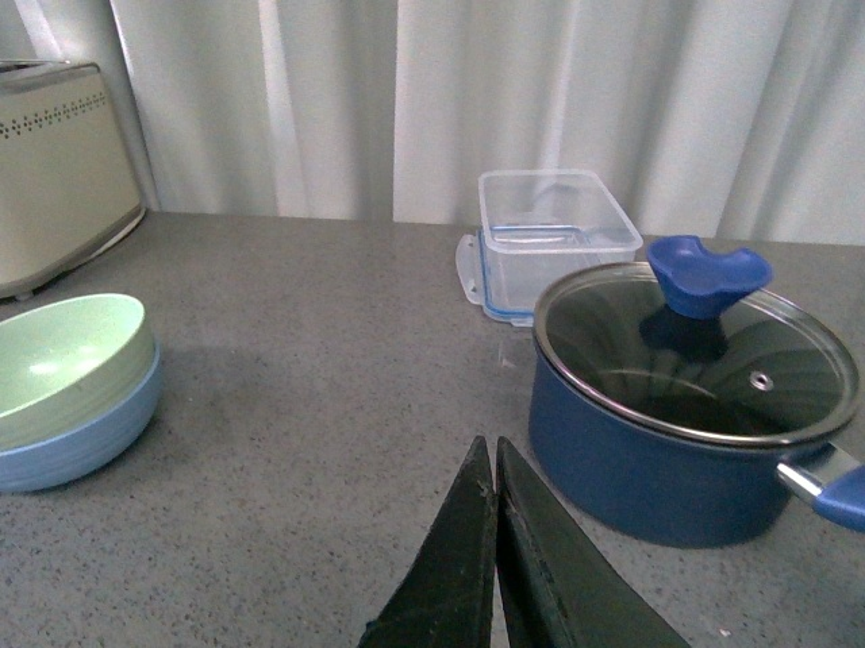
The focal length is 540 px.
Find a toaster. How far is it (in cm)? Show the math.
Pixel: (70, 195)
Endpoints: (72, 64), (72, 267)
Size in pixels = 267 - 64 = 203 px
Real size ≈ 20.4 cm
Depth = focal length * real size / size in pixels = 540 * 20.4 / 203 = 54.3 cm
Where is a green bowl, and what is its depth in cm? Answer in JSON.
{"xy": [76, 354], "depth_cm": 36.3}
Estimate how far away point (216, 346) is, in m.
0.437
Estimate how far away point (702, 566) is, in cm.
26.9
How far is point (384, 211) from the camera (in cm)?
66.8
